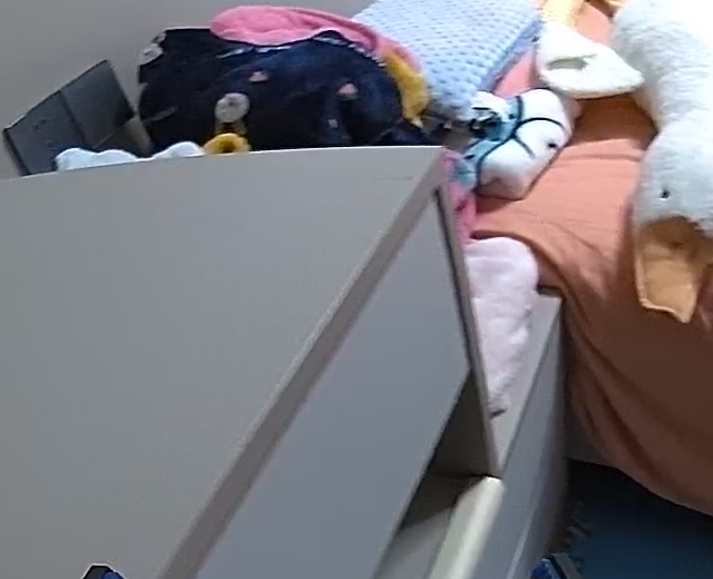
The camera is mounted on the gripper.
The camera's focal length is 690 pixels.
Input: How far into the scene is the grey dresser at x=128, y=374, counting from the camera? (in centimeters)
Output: ~31.1cm
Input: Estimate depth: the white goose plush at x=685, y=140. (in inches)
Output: ~28.7in
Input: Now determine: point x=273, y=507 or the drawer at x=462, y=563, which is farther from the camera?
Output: the drawer at x=462, y=563
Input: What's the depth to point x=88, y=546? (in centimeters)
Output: ~23.3cm
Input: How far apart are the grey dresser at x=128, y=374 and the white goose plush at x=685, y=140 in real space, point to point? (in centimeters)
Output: ~68.3cm
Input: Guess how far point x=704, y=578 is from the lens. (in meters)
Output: ~0.839m
